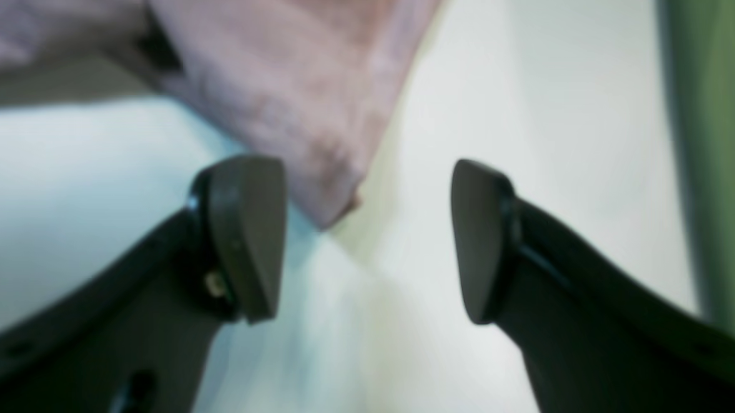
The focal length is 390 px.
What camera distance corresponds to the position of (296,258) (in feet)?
0.535

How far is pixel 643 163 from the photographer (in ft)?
0.686

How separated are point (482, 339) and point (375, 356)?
0.049m

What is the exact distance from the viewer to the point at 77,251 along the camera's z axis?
148mm

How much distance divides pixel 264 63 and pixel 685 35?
0.245m

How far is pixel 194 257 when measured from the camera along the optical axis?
82 millimetres

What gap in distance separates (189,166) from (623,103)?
0.224 meters

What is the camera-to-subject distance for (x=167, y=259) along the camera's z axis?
0.075 m

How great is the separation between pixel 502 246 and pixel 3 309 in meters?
0.172

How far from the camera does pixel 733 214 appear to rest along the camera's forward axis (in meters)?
0.211

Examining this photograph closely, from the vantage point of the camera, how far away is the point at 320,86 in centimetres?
16.0

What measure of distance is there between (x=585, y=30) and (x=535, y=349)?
0.697ft

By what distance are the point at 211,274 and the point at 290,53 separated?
0.342 ft

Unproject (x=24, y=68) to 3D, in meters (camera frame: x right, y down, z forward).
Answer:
(-0.134, -0.054, 0.153)

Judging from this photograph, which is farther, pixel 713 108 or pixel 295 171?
pixel 713 108

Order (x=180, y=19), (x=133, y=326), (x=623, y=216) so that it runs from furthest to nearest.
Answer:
(x=623, y=216)
(x=180, y=19)
(x=133, y=326)

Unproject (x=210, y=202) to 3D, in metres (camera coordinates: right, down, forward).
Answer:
(-0.032, -0.001, 0.080)

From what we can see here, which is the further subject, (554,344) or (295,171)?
(295,171)

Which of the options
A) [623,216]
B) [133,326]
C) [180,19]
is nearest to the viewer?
[133,326]

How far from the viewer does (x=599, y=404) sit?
2.42 inches

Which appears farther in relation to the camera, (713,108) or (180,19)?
(713,108)

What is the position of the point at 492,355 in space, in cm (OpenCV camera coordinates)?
(5.5, 6.6, 17.1)

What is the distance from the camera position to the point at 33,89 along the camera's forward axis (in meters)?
0.157
